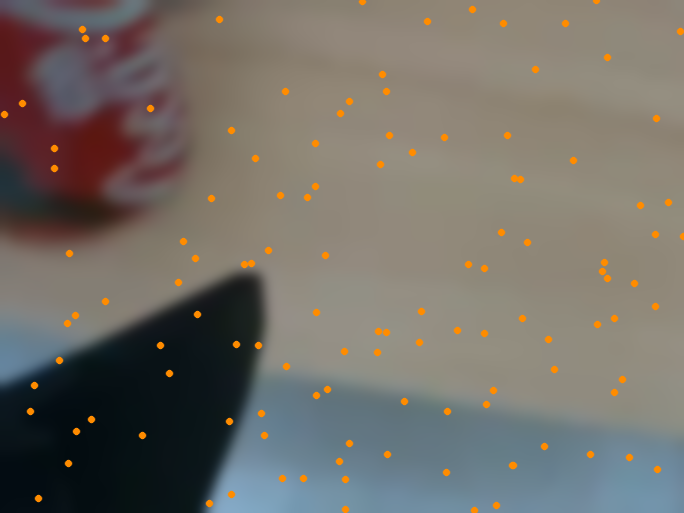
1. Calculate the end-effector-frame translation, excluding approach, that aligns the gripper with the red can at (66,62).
7.4 centimetres to the left, 3.7 centimetres up
